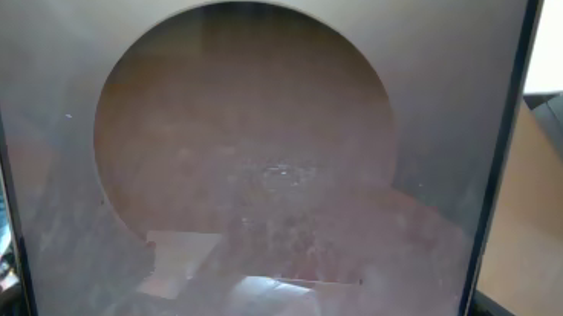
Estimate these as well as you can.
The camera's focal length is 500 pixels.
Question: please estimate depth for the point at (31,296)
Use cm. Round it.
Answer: 9

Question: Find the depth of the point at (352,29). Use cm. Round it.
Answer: 7

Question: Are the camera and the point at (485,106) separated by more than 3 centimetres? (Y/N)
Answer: Y

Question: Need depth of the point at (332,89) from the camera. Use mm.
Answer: 75

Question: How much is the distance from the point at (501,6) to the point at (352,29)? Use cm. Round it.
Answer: 2

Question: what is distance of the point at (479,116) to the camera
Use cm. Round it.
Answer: 8

